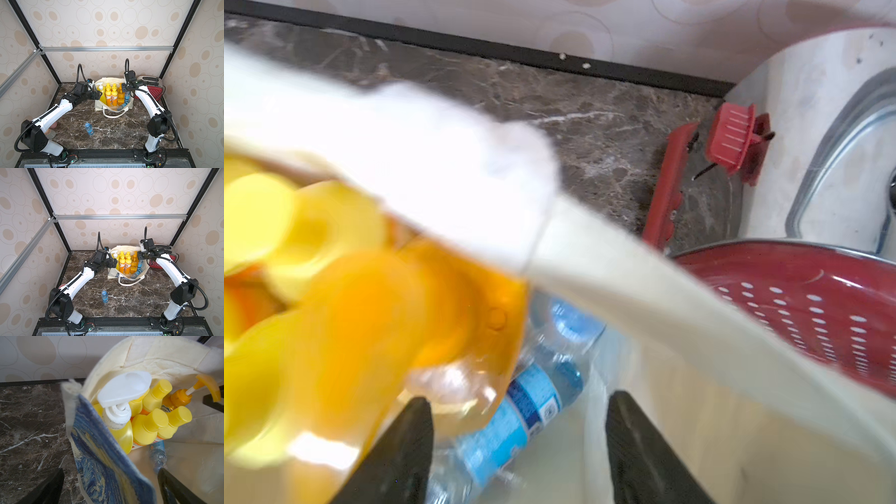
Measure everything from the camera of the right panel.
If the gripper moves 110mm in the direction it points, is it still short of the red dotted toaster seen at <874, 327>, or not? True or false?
False.
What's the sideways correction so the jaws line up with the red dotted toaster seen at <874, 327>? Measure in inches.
Right 7.5in.
